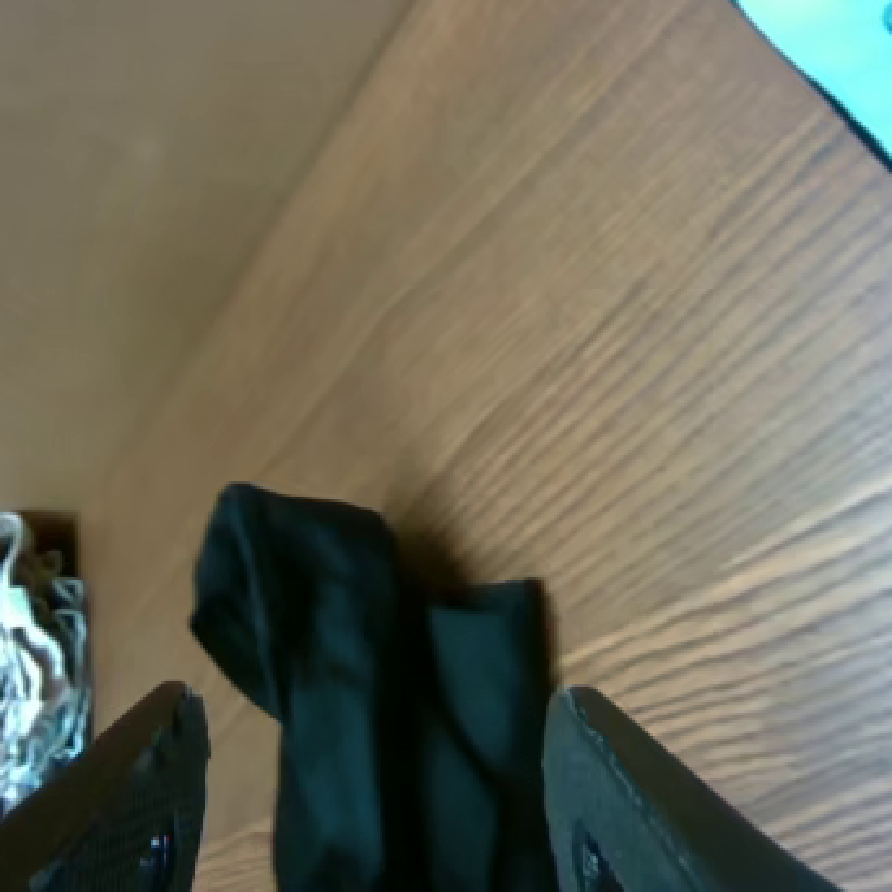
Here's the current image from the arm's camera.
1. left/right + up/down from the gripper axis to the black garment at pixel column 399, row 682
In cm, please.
1.1 centimeters right / 20.1 centimeters down
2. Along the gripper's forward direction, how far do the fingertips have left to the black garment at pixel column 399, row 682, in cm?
23.2 centimeters
